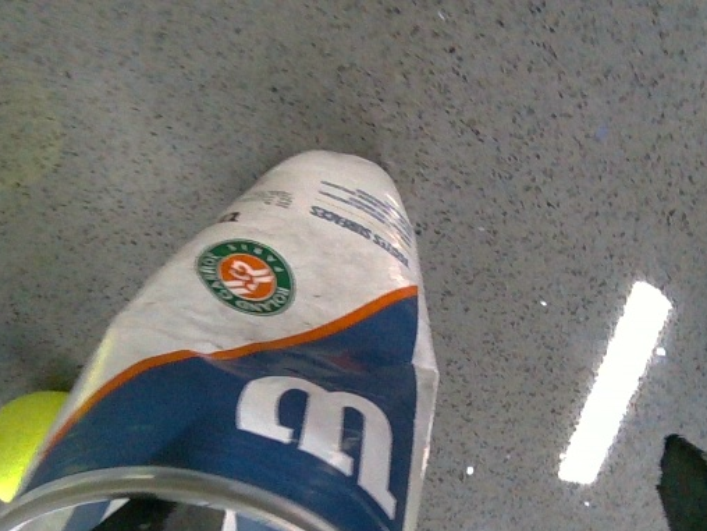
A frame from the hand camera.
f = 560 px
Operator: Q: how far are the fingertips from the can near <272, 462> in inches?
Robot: 1.2
